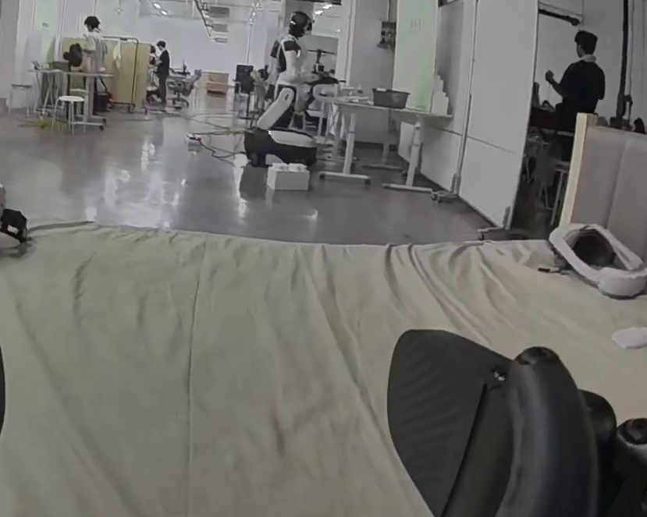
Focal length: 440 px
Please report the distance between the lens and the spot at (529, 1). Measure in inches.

Along the camera's viewing axis, the spot at (529, 1) is 96.0in out.

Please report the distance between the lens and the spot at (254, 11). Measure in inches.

Along the camera's viewing axis, the spot at (254, 11) is 245.6in out.

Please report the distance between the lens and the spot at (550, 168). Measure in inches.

Along the camera's viewing axis, the spot at (550, 168) is 144.3in out.

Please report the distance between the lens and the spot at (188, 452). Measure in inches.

Along the camera's viewing axis, the spot at (188, 452) is 17.0in out.

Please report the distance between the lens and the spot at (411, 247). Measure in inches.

Along the camera's viewing axis, the spot at (411, 247) is 45.2in out.

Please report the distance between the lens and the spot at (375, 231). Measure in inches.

Along the camera's viewing axis, the spot at (375, 231) is 114.4in out.

